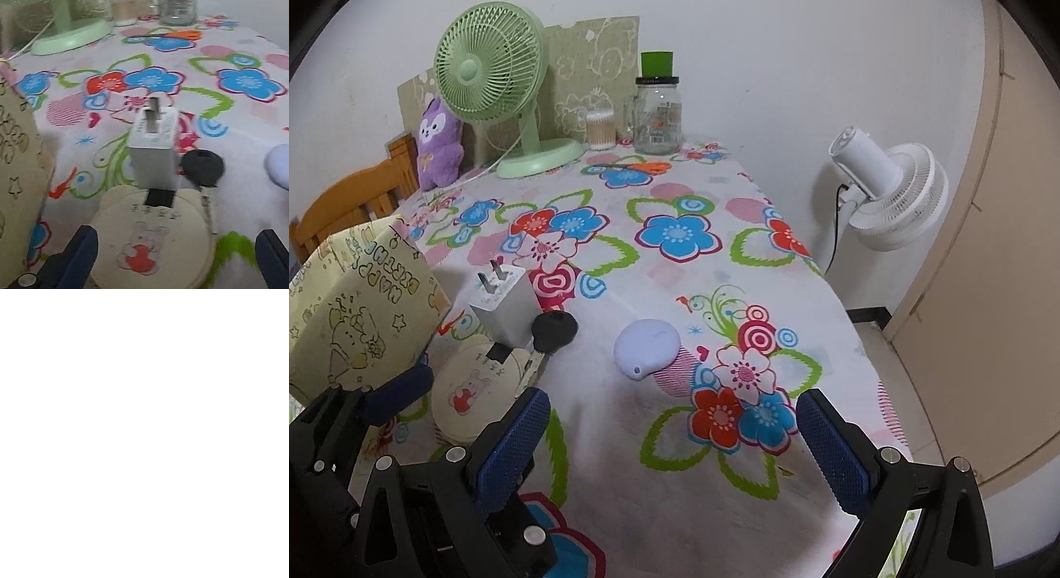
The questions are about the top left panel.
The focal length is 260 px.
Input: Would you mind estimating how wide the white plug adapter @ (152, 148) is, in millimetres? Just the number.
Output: 27
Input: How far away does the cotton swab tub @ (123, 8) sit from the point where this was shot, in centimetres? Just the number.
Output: 46.0
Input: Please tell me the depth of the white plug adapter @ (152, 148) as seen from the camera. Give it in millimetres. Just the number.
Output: 139
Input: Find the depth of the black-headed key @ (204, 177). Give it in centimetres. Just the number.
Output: 17.0
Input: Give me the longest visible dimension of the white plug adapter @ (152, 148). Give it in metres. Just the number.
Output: 0.057
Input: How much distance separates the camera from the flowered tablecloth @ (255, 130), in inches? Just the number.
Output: 8.4
